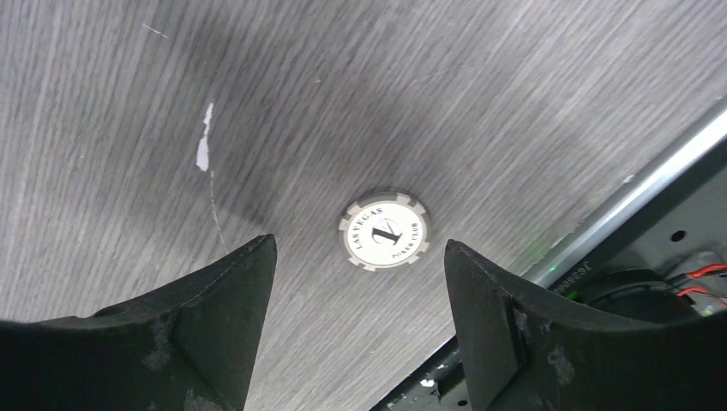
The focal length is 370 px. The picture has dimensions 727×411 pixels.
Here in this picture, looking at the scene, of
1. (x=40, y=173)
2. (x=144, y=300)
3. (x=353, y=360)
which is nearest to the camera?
(x=144, y=300)

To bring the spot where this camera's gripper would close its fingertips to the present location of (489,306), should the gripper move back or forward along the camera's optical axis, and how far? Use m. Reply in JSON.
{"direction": "back", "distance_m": 0.053}

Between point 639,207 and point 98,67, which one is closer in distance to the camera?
point 98,67

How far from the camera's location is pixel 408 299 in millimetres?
182

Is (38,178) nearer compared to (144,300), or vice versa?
(144,300)

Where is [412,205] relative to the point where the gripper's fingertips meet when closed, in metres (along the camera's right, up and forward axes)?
(0.022, 0.018, 0.002)

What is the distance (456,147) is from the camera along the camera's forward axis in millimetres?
142

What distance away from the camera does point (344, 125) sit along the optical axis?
0.134m

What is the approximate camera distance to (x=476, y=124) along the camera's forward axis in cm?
13.7

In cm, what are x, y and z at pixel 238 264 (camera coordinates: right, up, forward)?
(-3.8, -1.7, 11.2)

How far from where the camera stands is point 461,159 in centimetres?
14.4

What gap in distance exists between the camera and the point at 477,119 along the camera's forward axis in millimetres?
136

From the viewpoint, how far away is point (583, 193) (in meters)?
0.156

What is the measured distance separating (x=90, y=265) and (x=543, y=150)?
196mm

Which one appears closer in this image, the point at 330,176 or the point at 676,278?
the point at 330,176

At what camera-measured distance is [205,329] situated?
87 mm

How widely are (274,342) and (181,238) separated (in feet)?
0.245

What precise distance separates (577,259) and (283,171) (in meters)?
0.141

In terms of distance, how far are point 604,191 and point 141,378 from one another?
0.565ft

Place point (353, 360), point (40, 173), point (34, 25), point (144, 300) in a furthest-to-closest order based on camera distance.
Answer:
point (353, 360) > point (40, 173) > point (34, 25) > point (144, 300)

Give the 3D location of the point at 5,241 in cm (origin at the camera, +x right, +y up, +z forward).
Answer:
(-14.8, -1.4, 15.1)

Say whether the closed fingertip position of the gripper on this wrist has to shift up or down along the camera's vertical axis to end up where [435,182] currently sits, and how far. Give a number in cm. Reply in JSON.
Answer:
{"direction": "up", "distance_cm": 2.6}

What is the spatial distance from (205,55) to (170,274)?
98mm

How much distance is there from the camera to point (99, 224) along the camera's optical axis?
0.490 feet

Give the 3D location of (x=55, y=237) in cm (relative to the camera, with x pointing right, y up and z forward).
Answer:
(-12.8, -1.3, 15.1)

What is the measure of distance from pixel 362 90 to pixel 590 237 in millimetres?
124

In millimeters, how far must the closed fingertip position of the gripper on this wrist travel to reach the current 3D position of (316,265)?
28
